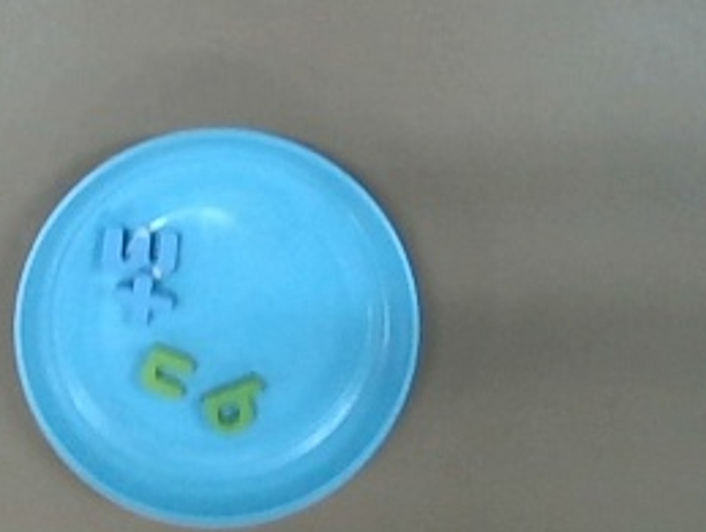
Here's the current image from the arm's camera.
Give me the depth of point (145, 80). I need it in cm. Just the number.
52.0

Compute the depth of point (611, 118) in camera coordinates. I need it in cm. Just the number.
56.5

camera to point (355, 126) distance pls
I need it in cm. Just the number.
54.3

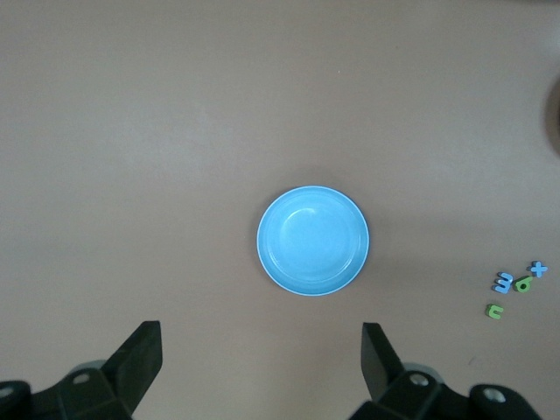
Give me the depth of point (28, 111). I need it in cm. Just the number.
61.8

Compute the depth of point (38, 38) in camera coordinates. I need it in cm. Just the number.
60.6

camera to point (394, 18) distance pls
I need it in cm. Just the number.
59.3

